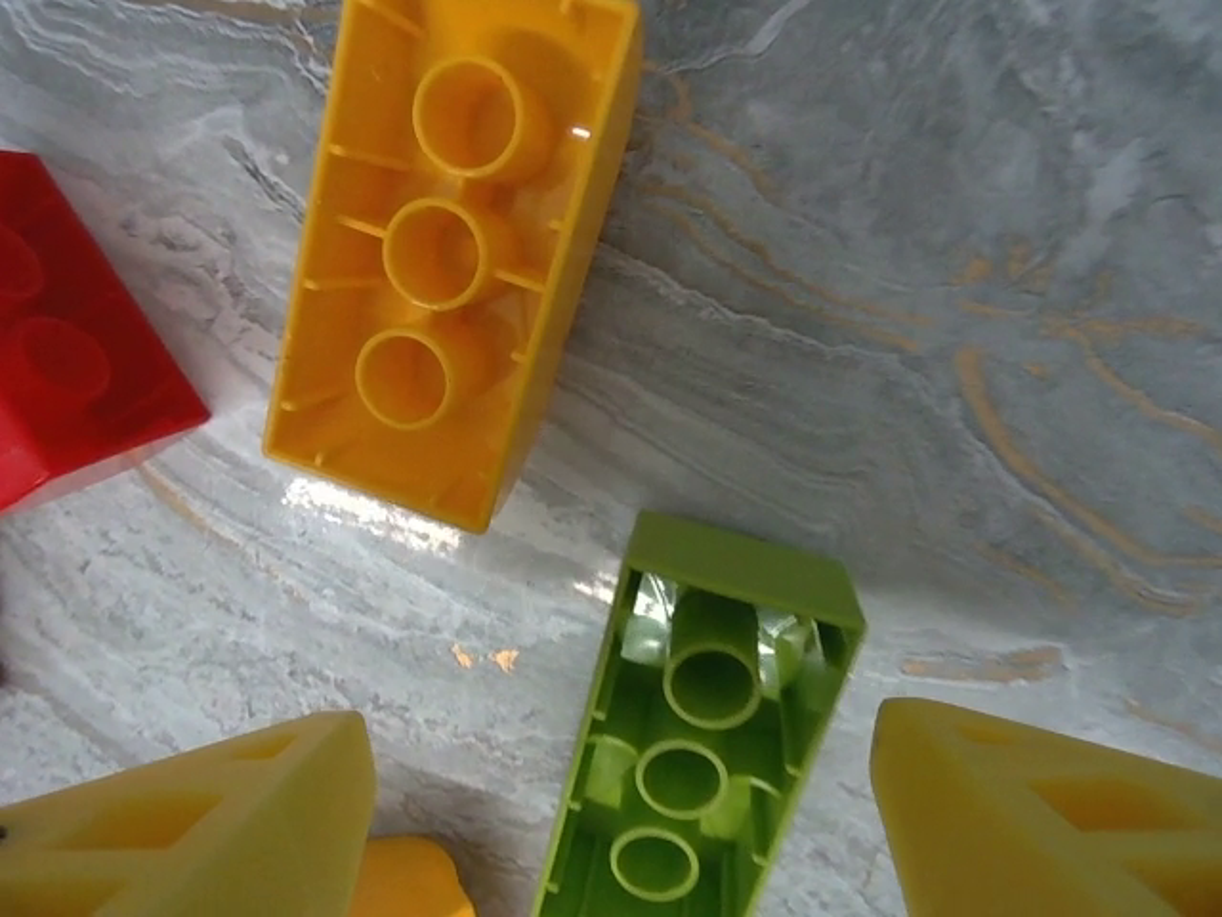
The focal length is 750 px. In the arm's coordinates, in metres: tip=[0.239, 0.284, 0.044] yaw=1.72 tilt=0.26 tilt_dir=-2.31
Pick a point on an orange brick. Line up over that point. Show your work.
Orange brick: pixel (449, 251)
Going straight down, the gripper lands at: (649, 636)
Gap right in the image ≈ -0.022 m
Gap up in the image ≈ 0.060 m
Image right, in the arm's axes = (cos(yaw), sin(yaw)) = (cos(1.72), sin(1.72)) = (-0.149, 0.989)
Image up, in the arm's axes = (-sin(yaw), cos(yaw)) = (-0.989, -0.149)
Move = gap right * image right + gap up * image up = -0.022 * (-0.149, 0.989) + 0.060 * (-0.989, -0.149) = (-0.056, -0.031) m
New position = tip + move = (0.239, 0.284) + (-0.056, -0.031) = (0.183, 0.253) m
Length of the move = sqrt((-0.056)^2 + (-0.031)^2) = 0.064 m
Already lined up (within 0.02 m)? 0.064 >= 0.02, so no
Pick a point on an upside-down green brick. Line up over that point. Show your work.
Upside-down green brick: pixel (697, 747)
Going straight down, the gripper lands at: (649, 636)
Gap right in the image ≈ 0.009 m
Gap up in the image ≈ -0.007 m
Image right, in the arm's axes = (cos(yaw), sin(yaw)) = (cos(1.72), sin(1.72)) = (-0.149, 0.989)
Image up, in the arm's axes = (-sin(yaw), cos(yaw)) = (-0.989, -0.149)
Move = gap right * image right + gap up * image up = 0.009 * (-0.149, 0.989) + (-0.007) * (-0.989, -0.149) = (0.006, 0.010) m
New position = tip + move = (0.239, 0.284) + (0.006, 0.010) = (0.245, 0.294) m
Length of the move = sqrt(0.006^2 + 0.010^2) = 0.012 m
Already lined up (within 0.02 m)? 0.012 < 0.02, so yes
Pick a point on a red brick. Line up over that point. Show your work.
Red brick: pixel (67, 365)
Going straight down, the gripper lands at: (649, 636)
Gap right in the image ≈ -0.078 m
Gap up in the image ≈ 0.046 m
Image right, in the arm's axes = (cos(yaw), sin(yaw)) = (cos(1.72), sin(1.72)) = (-0.149, 0.989)
Image up, in the arm's axes = (-sin(yaw), cos(yaw)) = (-0.989, -0.149)
Move = gap right * image right + gap up * image up = -0.078 * (-0.149, 0.989) + 0.046 * (-0.989, -0.149) = (-0.034, -0.084) m
New position = tip + move = (0.239, 0.284) + (-0.034, -0.084) = (0.205, 0.200) m
Length of the move = sqrt((-0.034)^2 + (-0.084)^2) = 0.091 m
Already lined up (within 0.02 m)? 0.091 >= 0.02, so no
